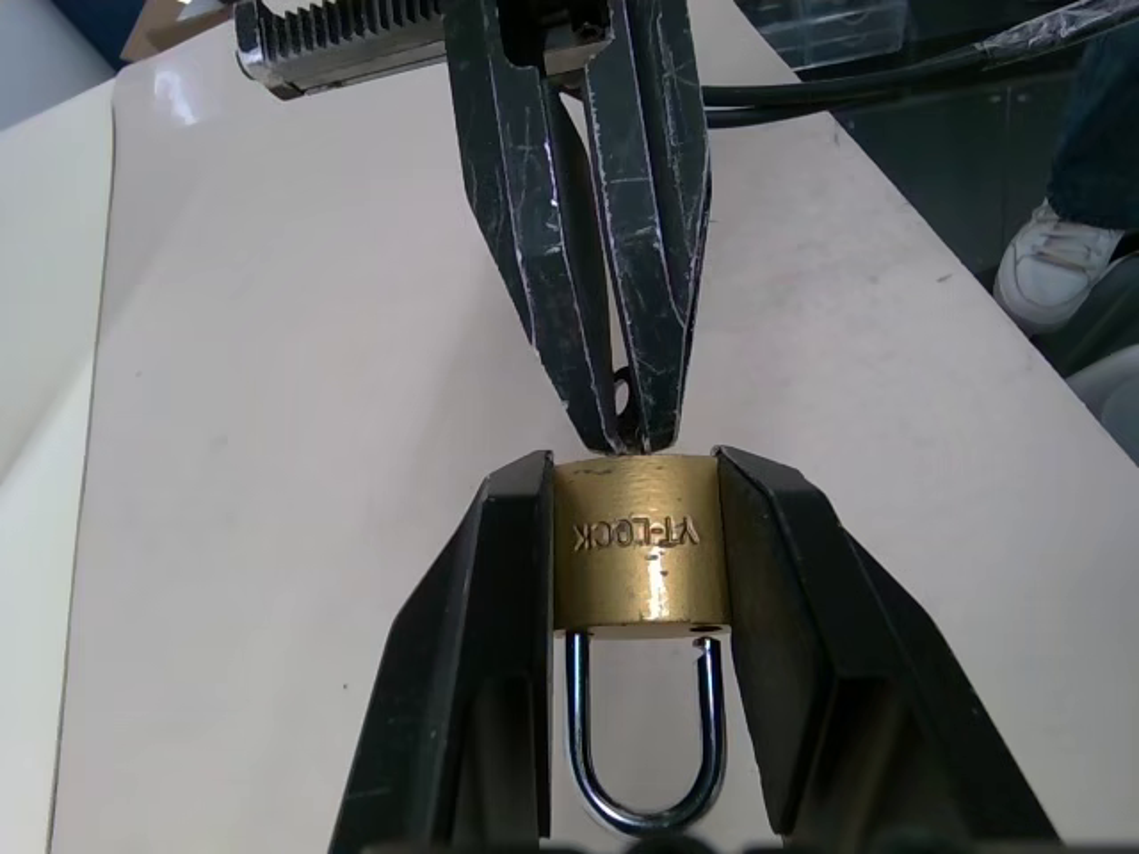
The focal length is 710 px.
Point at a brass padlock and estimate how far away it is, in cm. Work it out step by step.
Pixel: (638, 532)
Opposite edges: (641, 456), (641, 636)
Span in pixels = 636 − 456 = 180 px
Physical span ≈ 2.3 cm
Distance = focal length × physical span / span in pixels = 710 × 2.3 / 180 = 9.1 cm
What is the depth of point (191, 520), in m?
0.30
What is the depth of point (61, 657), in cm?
28.4
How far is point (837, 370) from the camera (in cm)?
24.7
